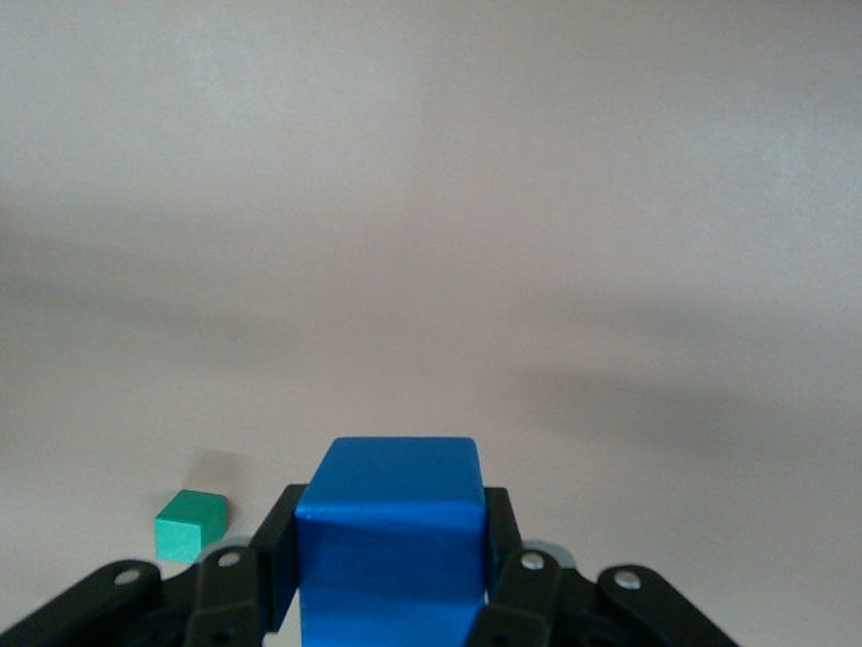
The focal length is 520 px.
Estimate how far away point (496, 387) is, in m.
0.484
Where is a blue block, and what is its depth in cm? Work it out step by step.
Location: (391, 511)
Endpoints: (299, 542), (482, 542)
Span in pixels = 482 - 299 = 183 px
Actual span ≈ 4.6 cm
Distance = focal length × actual span / span in pixels = 520 × 4.6 / 183 = 13.1 cm
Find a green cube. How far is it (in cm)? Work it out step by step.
Location: (193, 522)
Endpoints: (155, 527), (225, 527)
Span in pixels = 225 - 155 = 70 px
Actual span ≈ 6.6 cm
Distance = focal length × actual span / span in pixels = 520 × 6.6 / 70 = 49.0 cm
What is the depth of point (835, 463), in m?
0.479
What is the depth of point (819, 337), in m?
0.448
